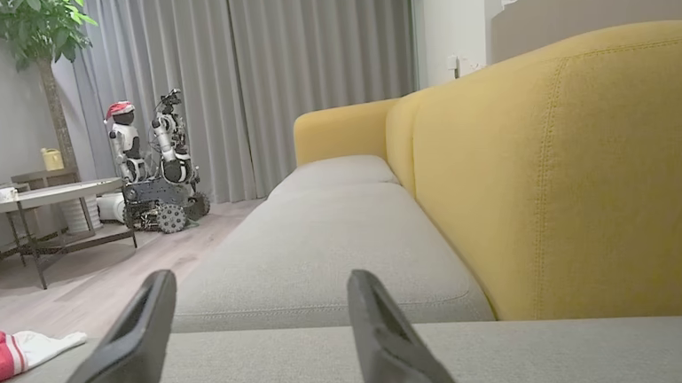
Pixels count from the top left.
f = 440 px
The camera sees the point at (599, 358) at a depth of 414 mm.
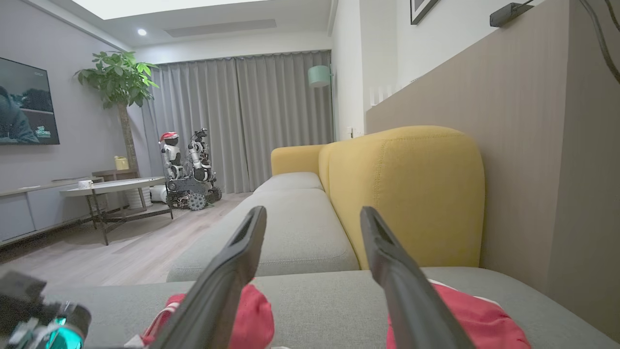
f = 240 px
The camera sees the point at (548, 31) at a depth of 413 mm.
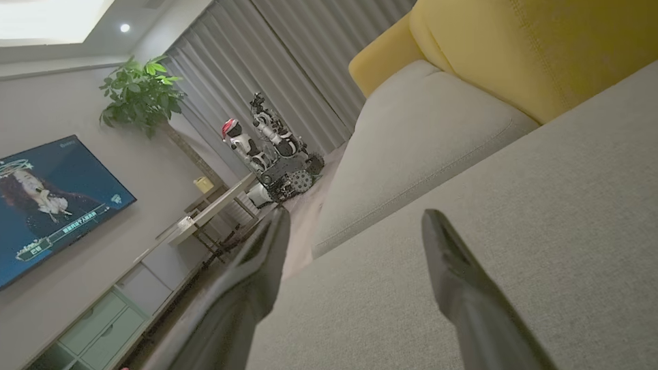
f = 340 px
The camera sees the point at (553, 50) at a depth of 499 mm.
